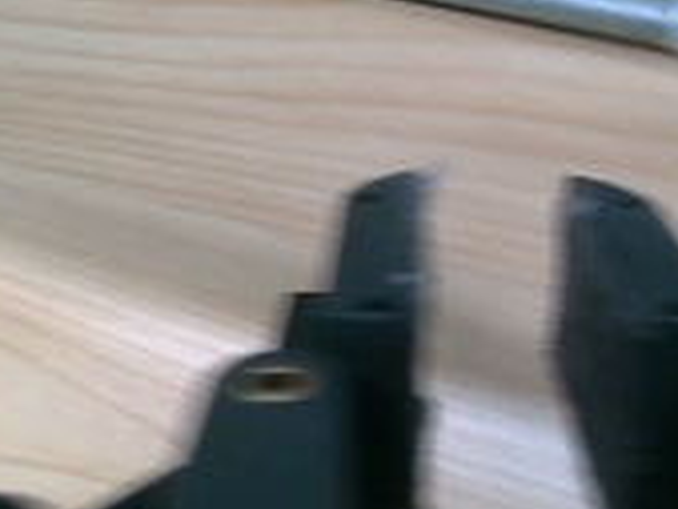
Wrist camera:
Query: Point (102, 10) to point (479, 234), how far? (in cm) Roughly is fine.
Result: 11
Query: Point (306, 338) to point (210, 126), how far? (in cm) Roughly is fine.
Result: 11
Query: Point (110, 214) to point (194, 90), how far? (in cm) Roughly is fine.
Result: 4
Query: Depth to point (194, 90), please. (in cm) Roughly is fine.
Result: 19
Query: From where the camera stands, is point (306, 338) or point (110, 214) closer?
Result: point (306, 338)
